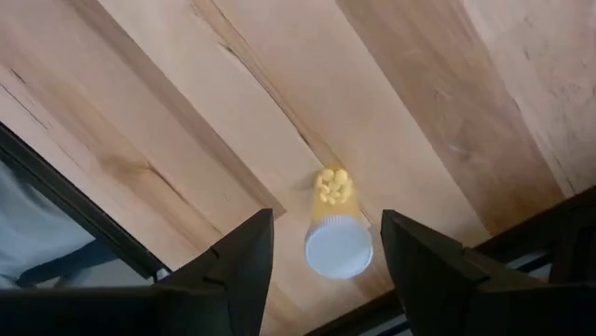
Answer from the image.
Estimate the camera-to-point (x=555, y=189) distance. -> 16.5 cm
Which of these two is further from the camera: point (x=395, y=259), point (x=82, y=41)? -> Point (x=82, y=41)
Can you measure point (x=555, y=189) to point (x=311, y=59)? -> 15.0 cm
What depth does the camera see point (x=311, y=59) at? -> 14.6 cm
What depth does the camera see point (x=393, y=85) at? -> 14.9 cm
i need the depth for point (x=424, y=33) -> 13.8 cm
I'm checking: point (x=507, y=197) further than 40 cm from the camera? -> No
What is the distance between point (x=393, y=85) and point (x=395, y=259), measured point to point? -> 9.1 cm
